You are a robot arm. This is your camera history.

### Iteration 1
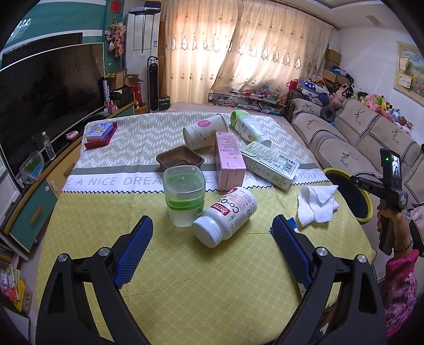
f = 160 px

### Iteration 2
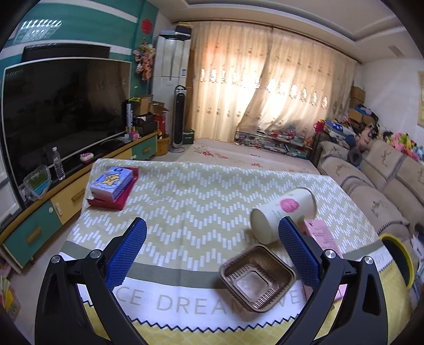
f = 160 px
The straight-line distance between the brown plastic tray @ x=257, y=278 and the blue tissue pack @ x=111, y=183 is 26 centimetres.
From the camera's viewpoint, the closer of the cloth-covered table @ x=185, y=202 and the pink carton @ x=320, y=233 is the pink carton.
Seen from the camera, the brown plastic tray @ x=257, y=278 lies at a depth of 16 centimetres.
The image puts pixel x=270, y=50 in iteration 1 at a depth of 201 centimetres.
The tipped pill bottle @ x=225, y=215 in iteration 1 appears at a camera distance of 18 centimetres.
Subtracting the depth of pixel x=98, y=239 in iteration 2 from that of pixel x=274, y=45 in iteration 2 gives 171 centimetres.
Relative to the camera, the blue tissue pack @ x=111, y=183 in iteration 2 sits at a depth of 24 centimetres.
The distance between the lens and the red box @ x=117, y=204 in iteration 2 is 22 centimetres.
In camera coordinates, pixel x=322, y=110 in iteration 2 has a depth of 217 centimetres.
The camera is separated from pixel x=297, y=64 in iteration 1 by 207 centimetres.
